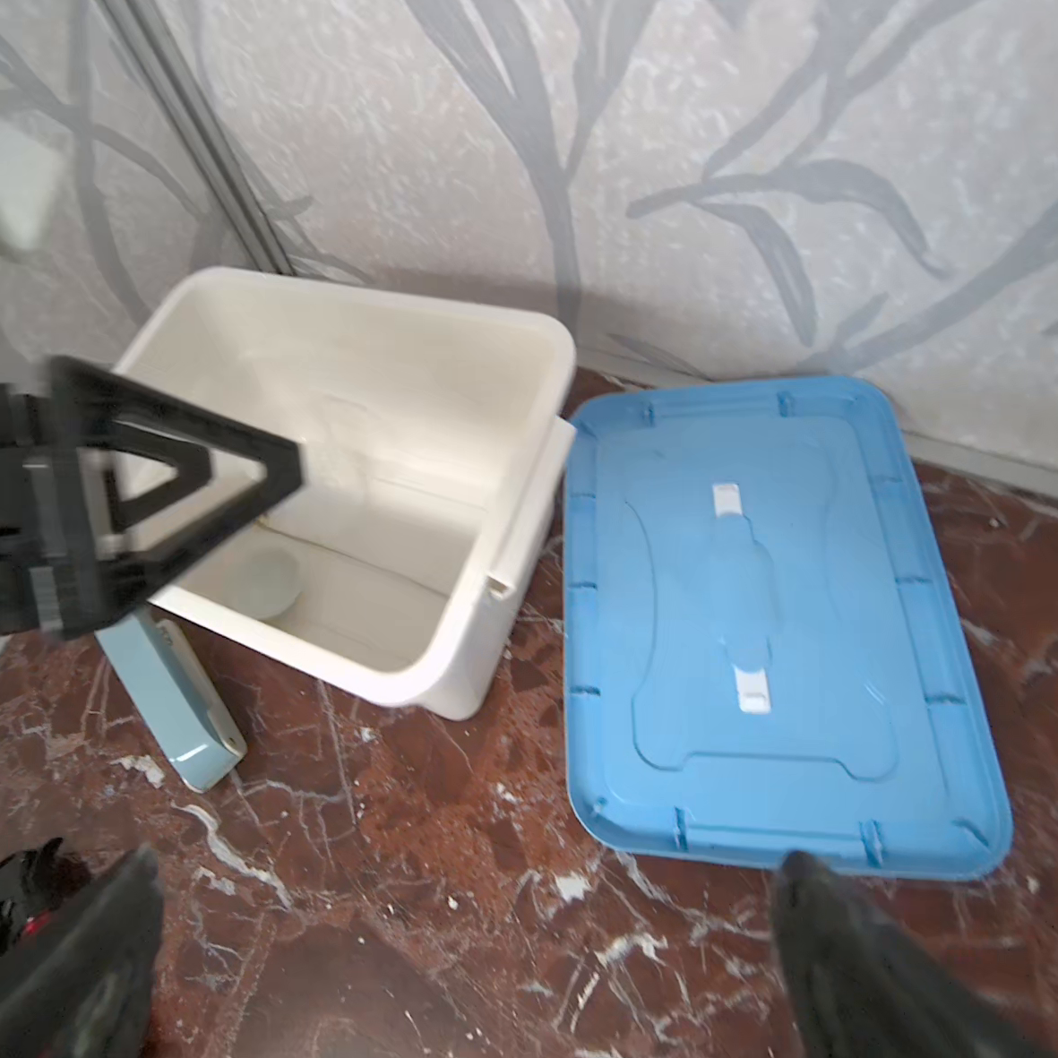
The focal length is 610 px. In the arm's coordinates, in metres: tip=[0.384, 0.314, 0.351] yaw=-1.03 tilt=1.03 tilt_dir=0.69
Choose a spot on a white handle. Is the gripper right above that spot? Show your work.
White handle: at (520, 543)
Going straight down, the gripper lands at: (585, 908)
Error right in the picture ≈ -0.006 m
Error up in the picture ≈ 0.148 m
Picture right, in the arm's axes = (cos(yaw), sin(yaw)) = (cos(-1.03), sin(-1.03)) = (0.515, -0.857)
Picture up, in the arm's axes = (-sin(yaw), cos(yaw)) = (0.857, 0.515)
Move = error right × picture right + error up × picture up = -0.006 × (0.515, -0.857) + 0.148 × (0.857, 0.515) = (0.124, 0.081) m
Goal = tip + move = (0.384, 0.314) + (0.124, 0.081) = (0.508, 0.395) m
Length of the move = √(0.124² + 0.081²) = 0.148 m
Lined up (within 0.02 m)? 0.148 ≥ 0.02, so no
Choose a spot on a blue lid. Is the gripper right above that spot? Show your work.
Blue lid: at (777, 718)
Going straight down, the gripper lands at: (585, 908)
Error right in the picture ≈ 0.135 m
Error up in the picture ≈ 0.097 m
Picture right, in the arm's axes = (cos(yaw), sin(yaw)) = (cos(-1.03), sin(-1.03)) = (0.515, -0.857)
Picture up, in the arm's axes = (-sin(yaw), cos(yaw)) = (0.857, 0.515)
Move = error right × picture right + error up × picture up = 0.135 × (0.515, -0.857) + 0.097 × (0.857, 0.515) = (0.153, -0.066) m
Goal = tip + move = (0.384, 0.314) + (0.153, -0.066) = (0.537, 0.248) m
Length of the move = √(0.153² + (-0.066)²) = 0.167 m
Lined up (within 0.02 m)? 0.167 ≥ 0.02, so no
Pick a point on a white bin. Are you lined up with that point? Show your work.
White bin: at (412, 390)
Going straight down, the gripper lands at: (585, 908)
Error right in the picture ≈ -0.088 m
Error up in the picture ≈ 0.322 m
Picture right, in the arm's axes = (cos(yaw), sin(yaw)) = (cos(-1.03), sin(-1.03)) = (0.515, -0.857)
Picture up, in the arm's axes = (-sin(yaw), cos(yaw)) = (0.857, 0.515)
Move = error right × picture right + error up × picture up = -0.088 × (0.515, -0.857) + 0.322 × (0.857, 0.515) = (0.231, 0.241) m
Goal = tip + move = (0.384, 0.314) + (0.231, 0.241) = (0.615, 0.555) m
Length of the move = √(0.231² + 0.241²) = 0.334 m
Lined up (within 0.02 m)? 0.334 ≥ 0.02, so no
